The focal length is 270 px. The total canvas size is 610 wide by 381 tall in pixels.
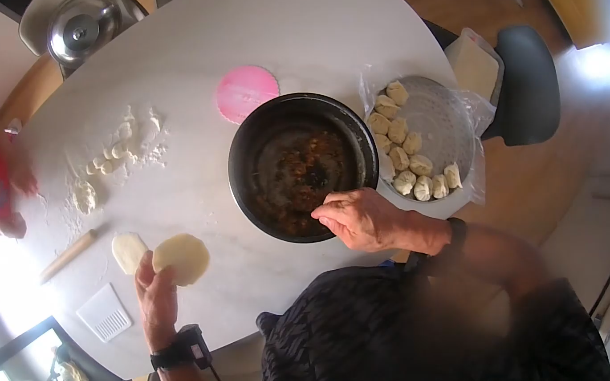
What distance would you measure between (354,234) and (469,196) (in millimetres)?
358

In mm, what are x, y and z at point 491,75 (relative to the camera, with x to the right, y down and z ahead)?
(727, -448, 811)

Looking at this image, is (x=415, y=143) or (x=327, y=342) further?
(x=415, y=143)

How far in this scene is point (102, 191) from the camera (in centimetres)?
50.9

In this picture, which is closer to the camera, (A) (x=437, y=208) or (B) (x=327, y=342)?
(B) (x=327, y=342)

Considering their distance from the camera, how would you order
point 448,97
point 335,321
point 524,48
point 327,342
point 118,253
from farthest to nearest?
point 524,48 → point 448,97 → point 118,253 → point 335,321 → point 327,342

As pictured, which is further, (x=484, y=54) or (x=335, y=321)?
(x=484, y=54)

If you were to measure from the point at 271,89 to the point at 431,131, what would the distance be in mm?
368

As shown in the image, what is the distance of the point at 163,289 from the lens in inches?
13.47

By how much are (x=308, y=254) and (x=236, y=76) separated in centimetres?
40.5

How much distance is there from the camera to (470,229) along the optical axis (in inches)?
13.21

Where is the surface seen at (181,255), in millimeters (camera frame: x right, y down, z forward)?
(-195, 103, 393)

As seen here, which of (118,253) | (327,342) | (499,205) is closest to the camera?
(327,342)

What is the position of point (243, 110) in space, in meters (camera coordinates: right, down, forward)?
(-0.126, -0.165, 0.538)

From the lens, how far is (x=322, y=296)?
36.7 centimetres

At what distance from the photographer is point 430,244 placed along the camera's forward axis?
13.23 inches

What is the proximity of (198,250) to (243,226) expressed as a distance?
5.63 inches

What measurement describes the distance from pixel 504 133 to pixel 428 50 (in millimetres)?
486

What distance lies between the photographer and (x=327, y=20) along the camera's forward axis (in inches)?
21.34

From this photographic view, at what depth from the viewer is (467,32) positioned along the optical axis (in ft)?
2.62

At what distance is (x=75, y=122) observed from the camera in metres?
0.49

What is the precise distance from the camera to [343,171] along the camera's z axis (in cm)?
54.8

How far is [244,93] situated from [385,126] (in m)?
0.30
